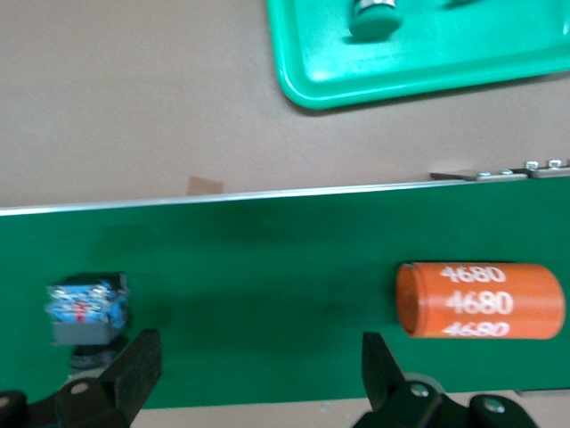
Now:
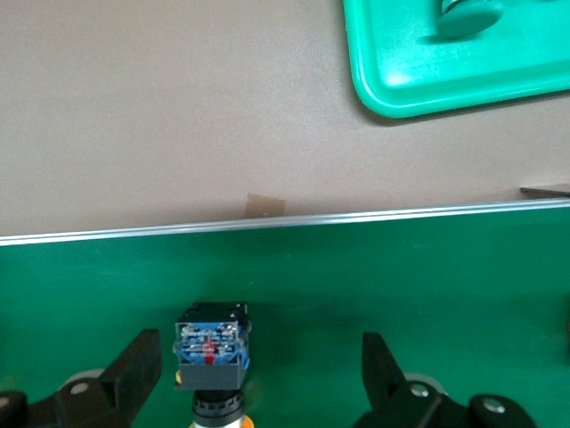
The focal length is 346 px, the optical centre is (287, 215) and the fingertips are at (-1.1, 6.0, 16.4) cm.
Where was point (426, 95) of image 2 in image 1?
[343, 89]
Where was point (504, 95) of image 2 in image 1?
[412, 90]
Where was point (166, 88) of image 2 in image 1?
[112, 79]
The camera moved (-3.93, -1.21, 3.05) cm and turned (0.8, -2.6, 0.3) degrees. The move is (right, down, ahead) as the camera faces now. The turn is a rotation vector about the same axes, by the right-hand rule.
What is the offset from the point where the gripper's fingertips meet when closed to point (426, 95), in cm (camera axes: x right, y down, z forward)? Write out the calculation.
Same point in image 1: (343, 89)
Lens distortion: small
Corrected for the turn = (343, 89) rotated by (-0.8, 2.6, -0.3) degrees = (358, 93)
Disparity in x = 358 − 426 = -68 px
Pixels from centre = 358 − 287 = 71 px
Depth = (focal length × move right − pixels from centre × move ahead) ÷ disparity = (346 × (-3.93) − 71 × 3.05) ÷ (-68) = (-1359.78 − 216.55) ÷ (-68) = -1576.33 ÷ (-68) = 23.2 cm
Right of the camera = (x − centre x) × depth ÷ focal length = (426 − 287) × 23.2 ÷ 346 = 9.3 cm
Down from the camera = (y − centre y) × depth ÷ focal length = (95 − 215) × 23.2 ÷ 346 = -8.0 cm
Offset = (right, down, depth) − fingertips = (9.3, -8.0, 23.2) − (-1.1, 6.0, 16.4) = (10.4, -14.0, 6.8) cm
Is that point where the fingertips would close? no
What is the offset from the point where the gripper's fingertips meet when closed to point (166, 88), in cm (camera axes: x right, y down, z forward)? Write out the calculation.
Same point in image 1: (112, 79)
Lens distortion: small
Corrected for the turn = (112, 79) rotated by (-0.8, 2.6, -0.3) degrees = (131, 88)
Disparity in x = 131 − 166 = -35 px
Pixels from centre = 131 − 287 = -156 px
Depth = (focal length × move right − pixels from centre × move ahead) ÷ disparity = (346 × (-3.93) − (-156) × 3.05) ÷ (-35) = (-1359.78 − (-475.8)) ÷ (-35) = -883.98 ÷ (-35) = 25.3 cm
Right of the camera = (x − centre x) × depth ÷ focal length = (166 − 287) × 25.3 ÷ 346 = -8.8 cm
Down from the camera = (y − centre y) × depth ÷ focal length = (88 − 215) × 25.3 ÷ 346 = -9.3 cm
Offset = (right, down, depth) − fingertips = (-8.8, -9.3, 25.3) − (-1.1, 6.0, 16.4) = (-7.7, -15.3, 8.9) cm
Is that point where the fingertips would close? no
